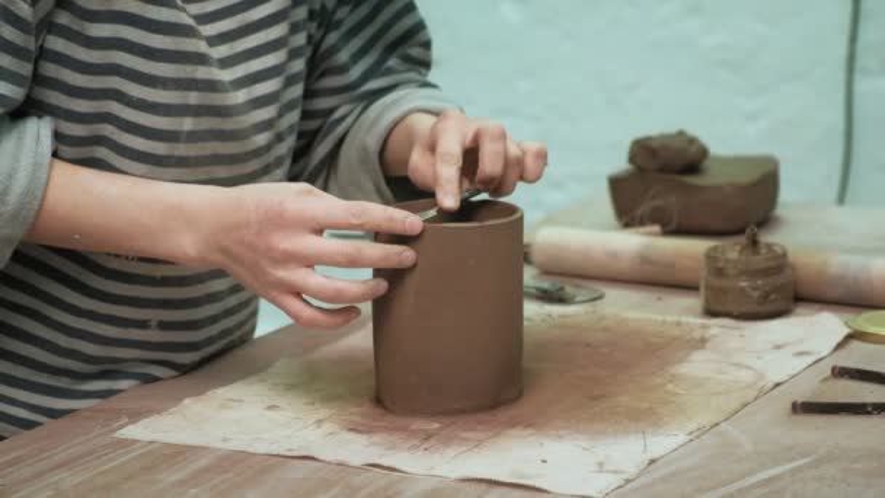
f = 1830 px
gripper aperture needed for the clay cylinder near (453,313)? Tell me briefly.
The estimated width of the clay cylinder near (453,313) is 12 centimetres.

Could you tell me how long the clay cylinder near (453,313) is in the real world? Tell me briefly.
The longest visible dimension of the clay cylinder near (453,313) is 17 centimetres.

Let me know the depth of the clay cylinder near (453,313). Tell me briefly.
The distance from the camera to the clay cylinder near (453,313) is 145 centimetres.

